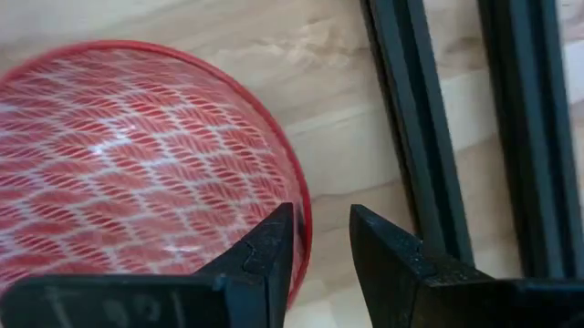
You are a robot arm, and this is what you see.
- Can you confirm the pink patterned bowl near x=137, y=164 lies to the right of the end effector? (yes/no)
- no
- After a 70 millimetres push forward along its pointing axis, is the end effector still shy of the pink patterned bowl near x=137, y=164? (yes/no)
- no
